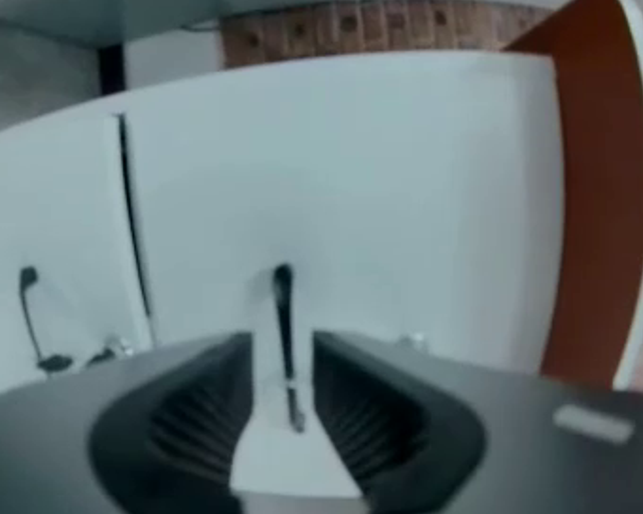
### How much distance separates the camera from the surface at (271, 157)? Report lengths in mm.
137 millimeters.

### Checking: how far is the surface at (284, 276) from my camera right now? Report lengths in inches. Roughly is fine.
6 inches.

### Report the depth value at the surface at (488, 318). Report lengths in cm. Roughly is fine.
17 centimeters.

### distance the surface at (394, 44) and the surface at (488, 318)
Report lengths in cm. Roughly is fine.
66 centimeters.

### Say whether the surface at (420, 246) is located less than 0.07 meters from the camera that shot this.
No.

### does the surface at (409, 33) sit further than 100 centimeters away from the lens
No.

